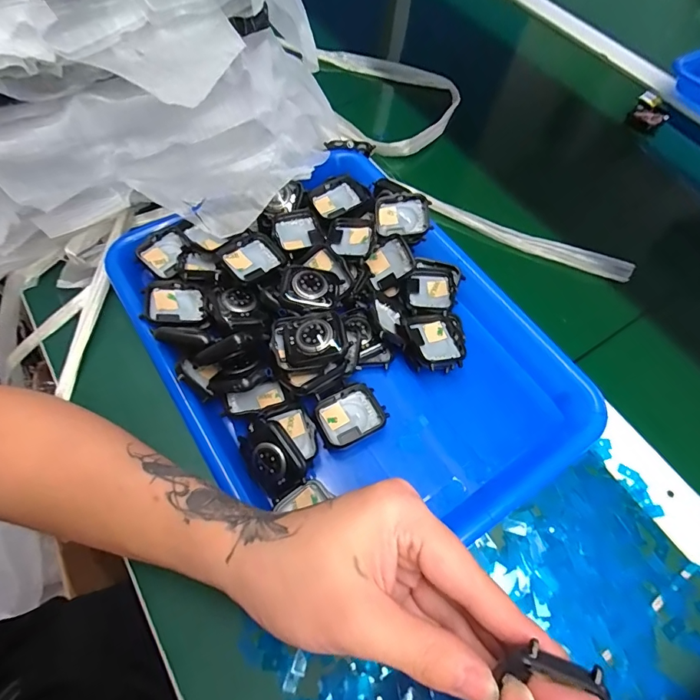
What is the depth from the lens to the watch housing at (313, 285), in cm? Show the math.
Opposite edges: (280, 288), (340, 288)
Physical size across the line of sight ≈ 4.4 cm
Size in pixels = 340 - 280 = 60 px
Focal length ≈ 430 px
Depth = focal length · physical size / size in pixels = 430 · 4.4 / 60 = 31.5 cm
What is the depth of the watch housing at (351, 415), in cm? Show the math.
Opposite edges: (320, 431), (377, 401)
Physical size across the line of sight ≈ 4.6 cm
Size in pixels = √((377 - 320)² + (431 - 401)²) = 64 px
Depth = focal length · physical size / size in pixels = 430 · 4.6 / 64 = 30.9 cm
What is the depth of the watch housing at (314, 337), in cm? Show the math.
Opposite edges: (270, 342), (348, 342)
Physical size across the line of sight ≈ 5.4 cm
Size in pixels = 348 - 270 = 78 px
Depth = focal length · physical size / size in pixels = 430 · 5.4 / 78 = 29.8 cm
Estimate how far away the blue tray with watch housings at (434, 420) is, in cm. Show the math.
Opposite edges: (162, 382), (602, 395)
Physical size across the line of sight ≈ 33.1 cm
Size in pixels = √((602 - 162)² + (395 - 382)²) = 440 px
Depth = focal length · physical size / size in pixels = 430 · 33.1 / 440 = 32.3 cm
